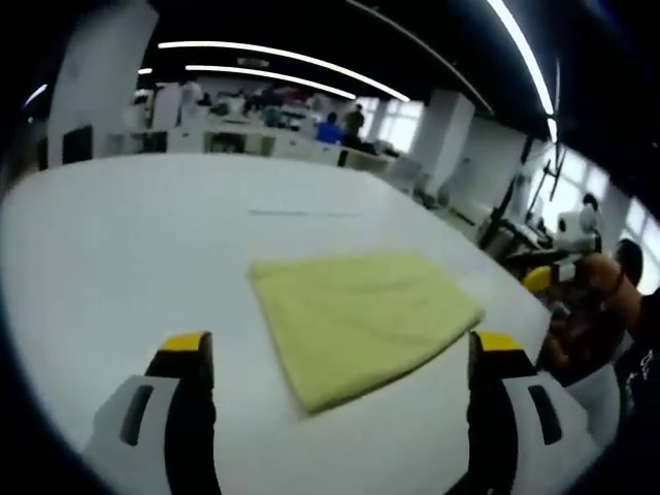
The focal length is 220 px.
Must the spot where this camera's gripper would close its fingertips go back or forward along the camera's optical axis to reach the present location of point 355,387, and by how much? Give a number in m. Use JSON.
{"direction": "forward", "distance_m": 0.068}

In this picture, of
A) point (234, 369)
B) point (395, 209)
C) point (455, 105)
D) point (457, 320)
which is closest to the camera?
point (234, 369)

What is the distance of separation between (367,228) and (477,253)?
0.426 meters

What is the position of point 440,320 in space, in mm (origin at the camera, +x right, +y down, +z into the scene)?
(168, 127, 315)

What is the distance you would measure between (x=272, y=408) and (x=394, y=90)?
6263 millimetres

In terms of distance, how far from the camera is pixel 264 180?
0.661 metres

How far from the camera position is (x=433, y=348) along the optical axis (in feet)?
0.856

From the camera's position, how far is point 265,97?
474.8cm

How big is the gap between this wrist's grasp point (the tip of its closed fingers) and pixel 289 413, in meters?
0.116

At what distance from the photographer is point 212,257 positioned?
0.987 feet

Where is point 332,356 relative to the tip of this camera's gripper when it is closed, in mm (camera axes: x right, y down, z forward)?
(-3, 75, 96)

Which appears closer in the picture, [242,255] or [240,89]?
[242,255]

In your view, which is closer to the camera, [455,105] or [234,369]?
[234,369]

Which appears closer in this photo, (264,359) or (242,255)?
(264,359)

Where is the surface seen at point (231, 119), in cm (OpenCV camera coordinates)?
(-254.2, -295.0, 419.3)

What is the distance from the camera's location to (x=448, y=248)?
0.600 meters

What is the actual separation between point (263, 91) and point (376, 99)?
325.0cm

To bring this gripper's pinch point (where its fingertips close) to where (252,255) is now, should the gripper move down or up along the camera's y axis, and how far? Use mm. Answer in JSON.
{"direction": "up", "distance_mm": 30}

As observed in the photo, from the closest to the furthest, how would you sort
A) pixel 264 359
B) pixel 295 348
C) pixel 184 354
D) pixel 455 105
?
1. pixel 184 354
2. pixel 264 359
3. pixel 295 348
4. pixel 455 105

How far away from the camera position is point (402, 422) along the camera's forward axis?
0.529 ft

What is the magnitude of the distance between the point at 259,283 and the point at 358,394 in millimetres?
193

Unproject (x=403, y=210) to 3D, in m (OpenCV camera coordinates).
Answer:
(0.246, -0.119, 0.791)

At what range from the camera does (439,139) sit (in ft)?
12.398

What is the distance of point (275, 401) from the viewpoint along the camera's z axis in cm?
15.8

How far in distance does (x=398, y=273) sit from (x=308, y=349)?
241mm

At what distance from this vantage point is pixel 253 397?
6.07 inches

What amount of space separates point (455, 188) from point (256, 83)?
5.744 metres
